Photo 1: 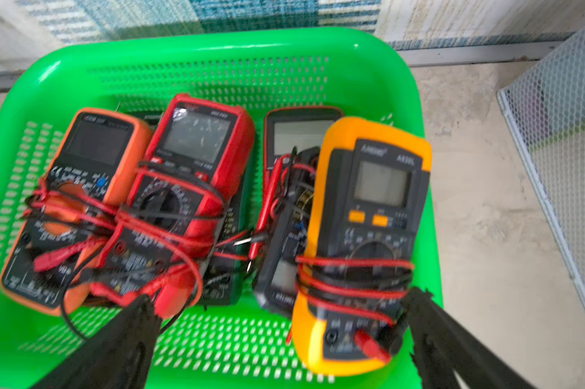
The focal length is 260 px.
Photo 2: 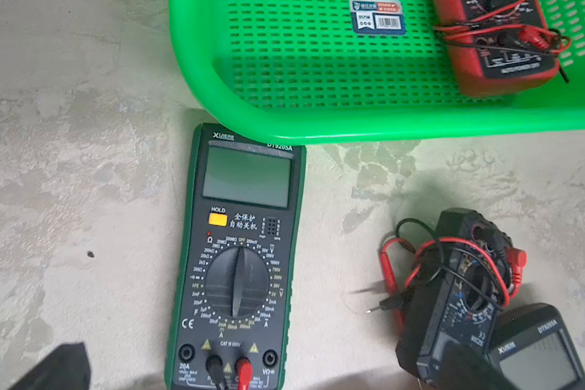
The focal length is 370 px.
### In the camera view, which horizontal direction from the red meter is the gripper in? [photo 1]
right

